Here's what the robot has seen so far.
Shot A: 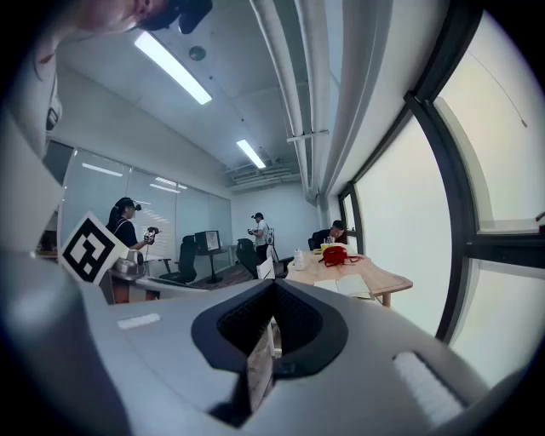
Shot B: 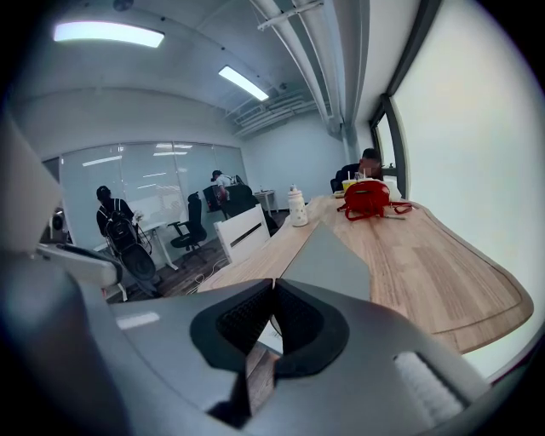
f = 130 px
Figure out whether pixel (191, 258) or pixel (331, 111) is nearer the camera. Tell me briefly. Depth-wise, of pixel (331, 111) and pixel (191, 258), the nearer is pixel (331, 111).
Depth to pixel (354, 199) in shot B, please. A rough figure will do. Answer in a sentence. Pixel (354, 199) in shot B appears at a camera distance of 0.5 m.
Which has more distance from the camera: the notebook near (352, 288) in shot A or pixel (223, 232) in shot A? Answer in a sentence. Comparing pixel (223, 232) in shot A with the notebook near (352, 288) in shot A, the object at greater depth is pixel (223, 232) in shot A.
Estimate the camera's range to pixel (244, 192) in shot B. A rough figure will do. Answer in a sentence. From where the picture was taken, pixel (244, 192) in shot B is about 1.3 m away.
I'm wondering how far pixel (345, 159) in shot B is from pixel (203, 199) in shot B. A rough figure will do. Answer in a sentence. The distance of pixel (203, 199) in shot B from pixel (345, 159) in shot B is about 3.5 m.
